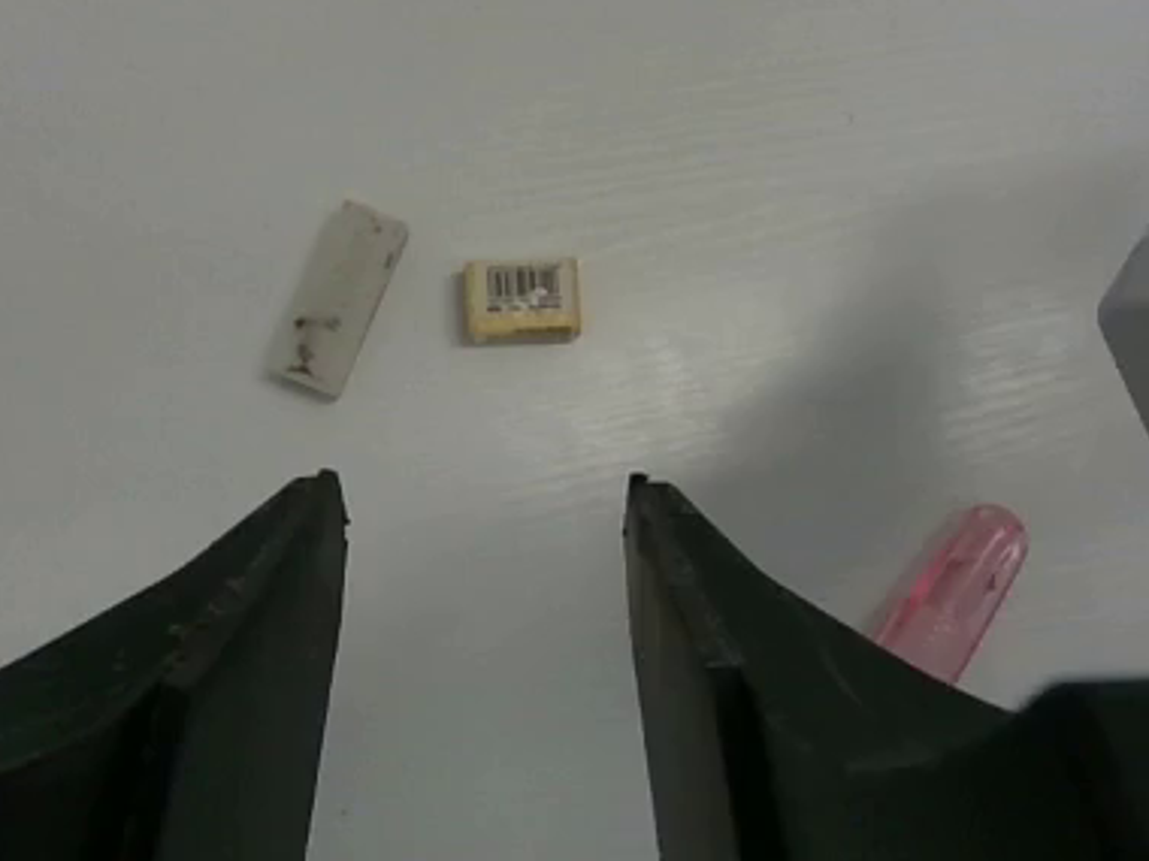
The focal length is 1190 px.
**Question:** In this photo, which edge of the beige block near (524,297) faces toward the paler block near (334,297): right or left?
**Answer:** Left.

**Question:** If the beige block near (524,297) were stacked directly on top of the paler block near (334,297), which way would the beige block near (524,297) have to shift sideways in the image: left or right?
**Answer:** Left.

